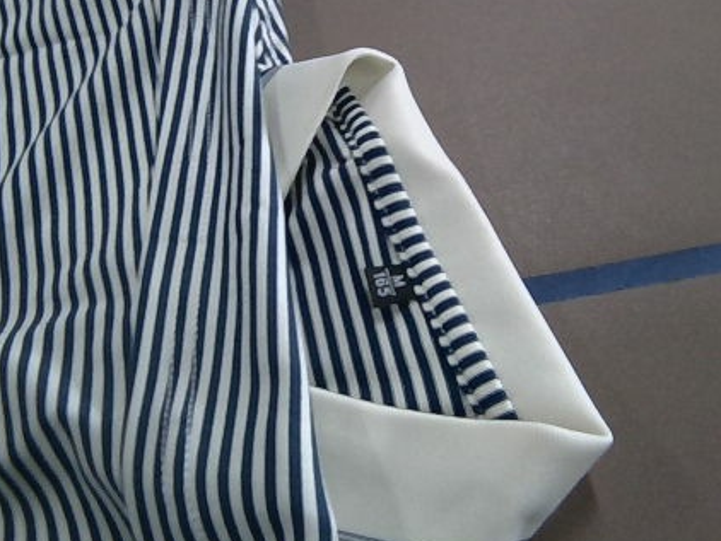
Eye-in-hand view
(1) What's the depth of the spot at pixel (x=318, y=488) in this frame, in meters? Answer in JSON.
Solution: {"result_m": 0.203}
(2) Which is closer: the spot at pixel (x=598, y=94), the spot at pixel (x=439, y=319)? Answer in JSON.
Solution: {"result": "spot at pixel (x=439, y=319)"}
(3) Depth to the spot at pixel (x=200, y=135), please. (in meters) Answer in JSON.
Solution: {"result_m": 0.270}
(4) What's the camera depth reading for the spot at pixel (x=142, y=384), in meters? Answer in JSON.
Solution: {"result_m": 0.226}
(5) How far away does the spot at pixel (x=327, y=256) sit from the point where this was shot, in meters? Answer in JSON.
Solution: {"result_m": 0.250}
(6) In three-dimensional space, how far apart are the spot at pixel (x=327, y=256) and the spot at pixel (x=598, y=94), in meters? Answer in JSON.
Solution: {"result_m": 0.120}
